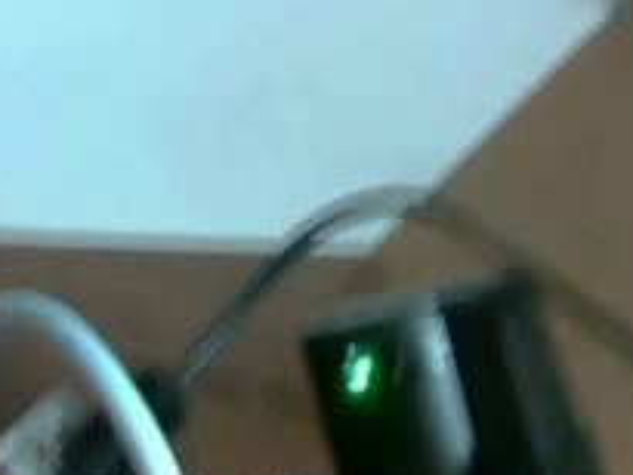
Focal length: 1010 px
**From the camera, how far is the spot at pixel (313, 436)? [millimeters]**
About 829 millimetres.

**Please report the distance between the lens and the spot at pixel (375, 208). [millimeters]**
About 1009 millimetres.

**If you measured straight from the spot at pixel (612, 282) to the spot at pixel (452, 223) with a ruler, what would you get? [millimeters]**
About 172 millimetres.

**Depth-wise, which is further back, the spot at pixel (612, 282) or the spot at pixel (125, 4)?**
The spot at pixel (612, 282).

